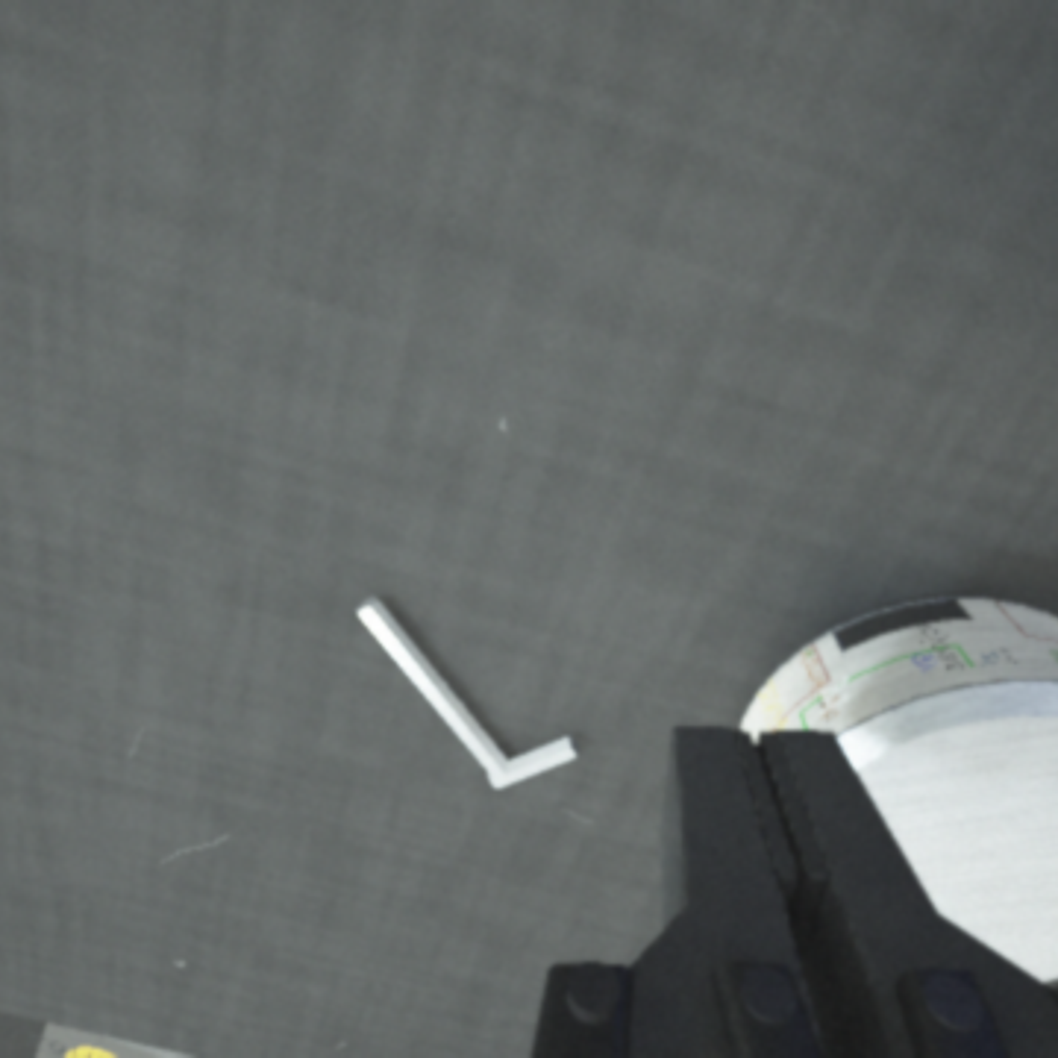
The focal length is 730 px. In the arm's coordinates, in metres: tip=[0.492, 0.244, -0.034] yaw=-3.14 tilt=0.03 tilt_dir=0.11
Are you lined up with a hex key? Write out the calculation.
Hex key: at (456, 709)
Spot straight below the gripper: (691, 573)
Gap right in the picture: about -0.051 m
Gap up in the picture: about -0.037 m
Picture right, in the arm's axes = (cos(yaw), sin(yaw)) = (cos(-3.14), sin(-3.14)) = (-1.000, -0.002)
Picture up, in the arm's axes = (-sin(yaw), cos(yaw)) = (0.002, -1.000)
Move = gap right * picture right + gap up * picture up = -0.051 * (-1.000, -0.002) + (-0.037) * (0.002, -1.000) = (0.051, 0.037) m
Target = tip + move = (0.492, 0.244) + (0.051, 0.037) = (0.543, 0.281) m
Distance to move = sqrt(0.051^2 + 0.037^2) = 0.063 m
Lined up (within 0.02 m)? 0.063 >= 0.02, so no
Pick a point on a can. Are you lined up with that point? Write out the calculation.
Can: at (1012, 771)
Spot straight below the gripper: (691, 573)
Gap right in the picture: about 0.054 m
Gap up in the picture: about -0.017 m
Picture right, in the arm's axes = (cos(yaw), sin(yaw)) = (cos(-3.14), sin(-3.14)) = (-1.000, -0.002)
Picture up, in the arm's axes = (-sin(yaw), cos(yaw)) = (0.002, -1.000)
Move = gap right * picture right + gap up * picture up = 0.054 * (-1.000, -0.002) + (-0.017) * (0.002, -1.000) = (-0.054, 0.017) m
Target = tip + move = (0.492, 0.244) + (-0.054, 0.017) = (0.438, 0.261) m
Distance to move = sqrt((-0.054)^2 + 0.017^2) = 0.057 m
Lined up (within 0.02 m)? 0.057 >= 0.02, so no
